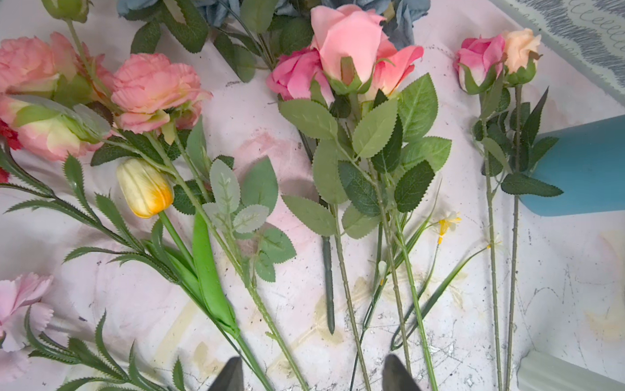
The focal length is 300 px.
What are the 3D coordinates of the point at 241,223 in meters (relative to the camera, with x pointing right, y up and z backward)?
(-0.055, -0.021, -0.234)

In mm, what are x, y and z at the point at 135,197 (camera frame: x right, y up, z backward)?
(-131, -1, -222)

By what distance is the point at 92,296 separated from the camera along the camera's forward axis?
23.4 cm

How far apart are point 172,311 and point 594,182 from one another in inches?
16.54

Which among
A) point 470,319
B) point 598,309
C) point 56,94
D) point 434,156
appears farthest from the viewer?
point 598,309

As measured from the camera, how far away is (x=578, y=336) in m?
0.403

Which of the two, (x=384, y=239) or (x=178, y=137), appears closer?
(x=178, y=137)

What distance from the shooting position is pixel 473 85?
0.344 metres

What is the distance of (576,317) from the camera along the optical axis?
15.95 inches

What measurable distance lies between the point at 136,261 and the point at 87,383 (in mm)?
92

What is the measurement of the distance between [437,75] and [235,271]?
308 millimetres

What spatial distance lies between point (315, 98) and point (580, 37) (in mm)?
454

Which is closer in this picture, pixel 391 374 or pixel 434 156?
pixel 391 374

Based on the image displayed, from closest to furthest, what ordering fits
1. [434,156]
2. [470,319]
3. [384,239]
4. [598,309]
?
[434,156], [384,239], [470,319], [598,309]

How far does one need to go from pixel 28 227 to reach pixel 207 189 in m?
0.131

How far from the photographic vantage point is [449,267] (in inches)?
13.59

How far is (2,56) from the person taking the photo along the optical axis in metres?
0.172

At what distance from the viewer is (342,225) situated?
307 mm

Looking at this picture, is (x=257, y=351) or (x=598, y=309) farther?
(x=598, y=309)

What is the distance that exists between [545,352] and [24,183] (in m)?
0.575

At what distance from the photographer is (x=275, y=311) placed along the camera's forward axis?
279mm

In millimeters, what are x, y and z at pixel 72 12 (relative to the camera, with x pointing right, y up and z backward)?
(-160, 114, -203)

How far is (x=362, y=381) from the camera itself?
30.0cm
